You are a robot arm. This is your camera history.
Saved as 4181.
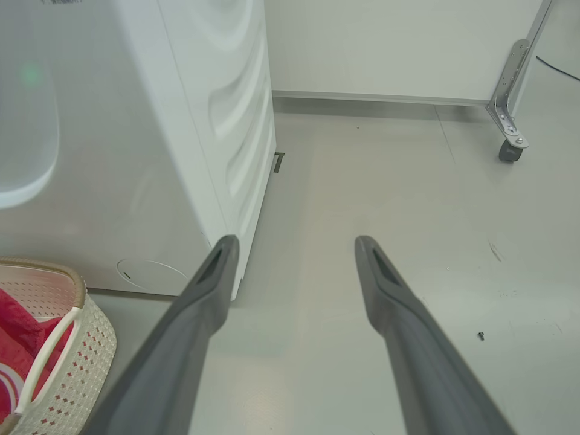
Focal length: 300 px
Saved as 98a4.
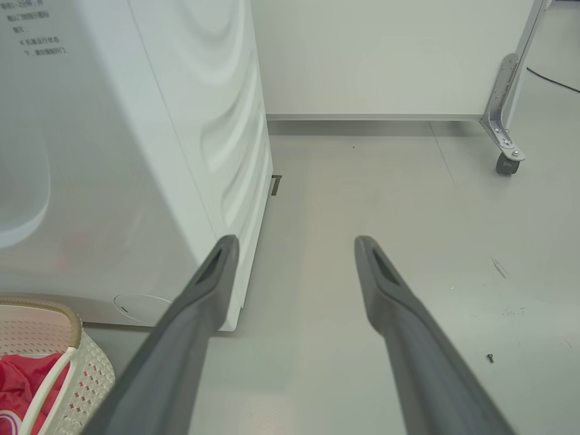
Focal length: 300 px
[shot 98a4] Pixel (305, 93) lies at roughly 838 mm from the camera.
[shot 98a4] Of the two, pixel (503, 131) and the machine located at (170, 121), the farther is pixel (503, 131).
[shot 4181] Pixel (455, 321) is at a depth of 487 mm.
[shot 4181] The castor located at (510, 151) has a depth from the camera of 743 mm.
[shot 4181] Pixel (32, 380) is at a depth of 270 mm.
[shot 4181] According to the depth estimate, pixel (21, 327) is 385 mm from the camera.
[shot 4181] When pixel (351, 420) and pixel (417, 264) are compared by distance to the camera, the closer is pixel (351, 420).
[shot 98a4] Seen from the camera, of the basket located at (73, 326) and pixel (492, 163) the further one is pixel (492, 163).
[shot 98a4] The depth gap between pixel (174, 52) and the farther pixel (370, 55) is 467 mm.
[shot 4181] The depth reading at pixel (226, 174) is 425 mm.
